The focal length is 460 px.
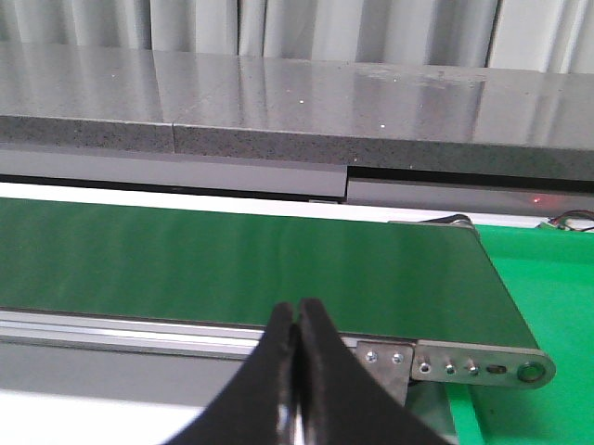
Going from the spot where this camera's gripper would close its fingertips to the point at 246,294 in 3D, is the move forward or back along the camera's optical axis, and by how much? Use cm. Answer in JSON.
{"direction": "forward", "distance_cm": 19.2}

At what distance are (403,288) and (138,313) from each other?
0.580 feet

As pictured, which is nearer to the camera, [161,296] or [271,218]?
[161,296]

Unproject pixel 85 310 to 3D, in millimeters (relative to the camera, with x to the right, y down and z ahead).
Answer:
(-130, 62, 288)

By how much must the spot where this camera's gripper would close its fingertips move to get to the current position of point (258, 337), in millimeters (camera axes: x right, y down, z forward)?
(-25, 45, 164)

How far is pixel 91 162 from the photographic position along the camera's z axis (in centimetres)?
60.5

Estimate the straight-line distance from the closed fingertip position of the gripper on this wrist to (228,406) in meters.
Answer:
0.048

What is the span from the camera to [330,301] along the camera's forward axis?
0.305 metres

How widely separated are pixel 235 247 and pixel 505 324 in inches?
7.79

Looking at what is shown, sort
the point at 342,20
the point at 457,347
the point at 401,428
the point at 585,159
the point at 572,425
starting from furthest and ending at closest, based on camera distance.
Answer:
the point at 342,20, the point at 585,159, the point at 572,425, the point at 457,347, the point at 401,428

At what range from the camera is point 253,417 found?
0.067 m

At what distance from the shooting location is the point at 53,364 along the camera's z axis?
33.8cm

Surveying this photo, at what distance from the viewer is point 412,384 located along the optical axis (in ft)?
0.962

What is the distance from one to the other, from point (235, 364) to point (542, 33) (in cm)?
105.4

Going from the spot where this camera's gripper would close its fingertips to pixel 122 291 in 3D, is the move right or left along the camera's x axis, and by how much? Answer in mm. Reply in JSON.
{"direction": "left", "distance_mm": 117}

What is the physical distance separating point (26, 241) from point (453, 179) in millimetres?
474

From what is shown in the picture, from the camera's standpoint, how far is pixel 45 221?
0.388m

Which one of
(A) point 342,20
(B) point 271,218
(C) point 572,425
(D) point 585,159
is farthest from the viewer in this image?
(A) point 342,20

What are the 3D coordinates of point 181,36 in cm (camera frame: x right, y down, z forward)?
(-27.6, -43.0, 112.7)

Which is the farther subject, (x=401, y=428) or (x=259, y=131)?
(x=259, y=131)

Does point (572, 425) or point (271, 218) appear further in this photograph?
point (271, 218)

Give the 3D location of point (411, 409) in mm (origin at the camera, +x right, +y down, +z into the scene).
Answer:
(78, 132, 307)

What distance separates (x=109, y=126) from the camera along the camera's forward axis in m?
0.566

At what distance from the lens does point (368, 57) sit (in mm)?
1123

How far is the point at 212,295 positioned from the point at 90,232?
0.135 m

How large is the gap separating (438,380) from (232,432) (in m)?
0.243

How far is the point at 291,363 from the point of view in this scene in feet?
0.277
